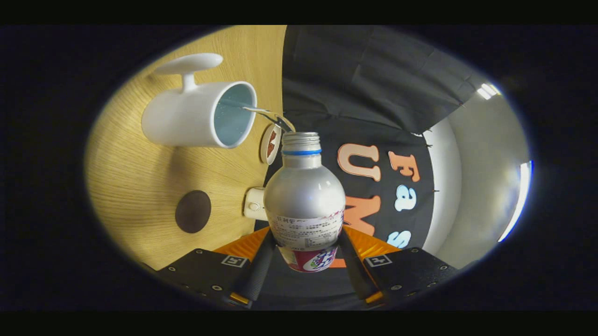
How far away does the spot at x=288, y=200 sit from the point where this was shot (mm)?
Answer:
96mm
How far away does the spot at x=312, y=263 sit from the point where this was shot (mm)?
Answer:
114mm
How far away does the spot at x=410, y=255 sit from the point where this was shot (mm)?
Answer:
66mm
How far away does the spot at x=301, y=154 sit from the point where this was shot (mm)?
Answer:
98mm
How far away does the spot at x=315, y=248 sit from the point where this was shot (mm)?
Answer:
106mm
